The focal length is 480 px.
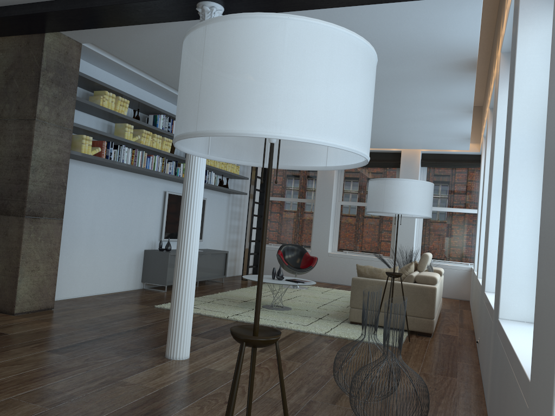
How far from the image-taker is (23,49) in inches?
199

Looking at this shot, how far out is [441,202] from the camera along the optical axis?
10.3 metres

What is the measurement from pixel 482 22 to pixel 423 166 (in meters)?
4.49

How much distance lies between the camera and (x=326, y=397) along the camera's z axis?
3234 millimetres

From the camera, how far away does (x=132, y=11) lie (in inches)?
166

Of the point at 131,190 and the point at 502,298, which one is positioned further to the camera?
the point at 131,190

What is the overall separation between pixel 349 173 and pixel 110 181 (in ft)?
19.4

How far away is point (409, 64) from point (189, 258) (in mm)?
3203

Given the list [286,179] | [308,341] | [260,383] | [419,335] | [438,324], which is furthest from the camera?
[286,179]

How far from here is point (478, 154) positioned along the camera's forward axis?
996cm

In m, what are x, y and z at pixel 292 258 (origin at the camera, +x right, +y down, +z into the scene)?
(0.31, 1.00, 9.50)

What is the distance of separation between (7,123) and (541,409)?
17.6ft

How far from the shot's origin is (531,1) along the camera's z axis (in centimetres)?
295

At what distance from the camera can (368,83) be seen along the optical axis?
1571 millimetres

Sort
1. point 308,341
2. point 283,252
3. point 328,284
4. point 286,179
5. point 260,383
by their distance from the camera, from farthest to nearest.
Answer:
point 286,179
point 328,284
point 283,252
point 308,341
point 260,383

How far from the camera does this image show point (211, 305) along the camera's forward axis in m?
6.32

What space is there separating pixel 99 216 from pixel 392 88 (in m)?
4.19

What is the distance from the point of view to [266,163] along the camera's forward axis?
2.07 metres

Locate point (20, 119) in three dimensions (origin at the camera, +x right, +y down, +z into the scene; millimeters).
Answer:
(-2678, -917, 5005)

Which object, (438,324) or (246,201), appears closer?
(438,324)

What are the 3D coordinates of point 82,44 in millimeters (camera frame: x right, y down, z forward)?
(-2216, -1860, 5452)

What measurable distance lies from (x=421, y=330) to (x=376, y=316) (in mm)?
2591
